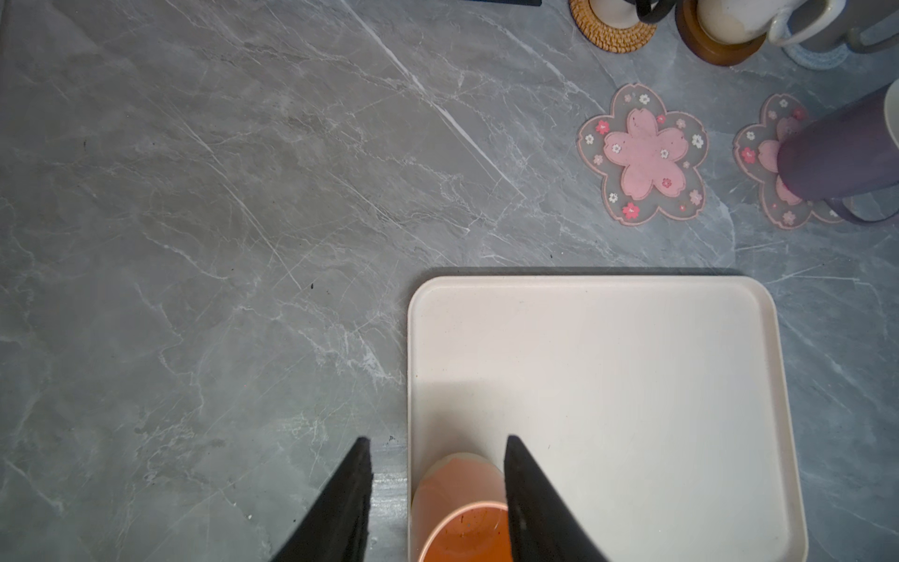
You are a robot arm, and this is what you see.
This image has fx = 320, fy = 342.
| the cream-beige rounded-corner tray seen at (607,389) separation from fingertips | 0.279 m |
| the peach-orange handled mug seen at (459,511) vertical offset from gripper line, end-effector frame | down 0.120 m |
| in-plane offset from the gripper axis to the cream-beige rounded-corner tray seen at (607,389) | right 0.170 m / down 0.145 m |
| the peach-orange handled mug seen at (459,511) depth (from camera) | 0.193 m |
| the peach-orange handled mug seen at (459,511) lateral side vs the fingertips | right |
